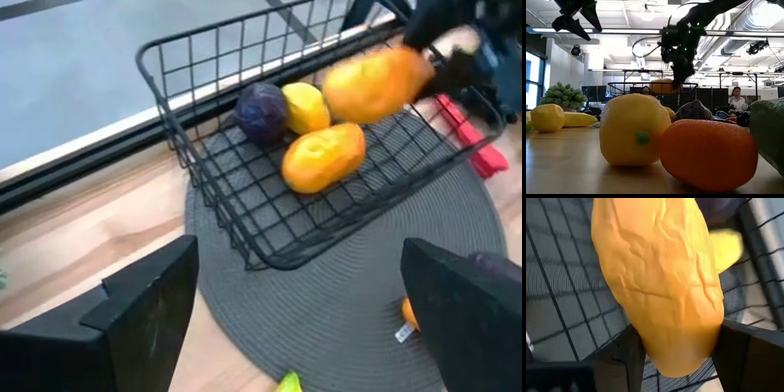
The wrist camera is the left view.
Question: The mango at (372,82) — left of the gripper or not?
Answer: no

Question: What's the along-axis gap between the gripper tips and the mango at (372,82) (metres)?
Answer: 0.223 metres

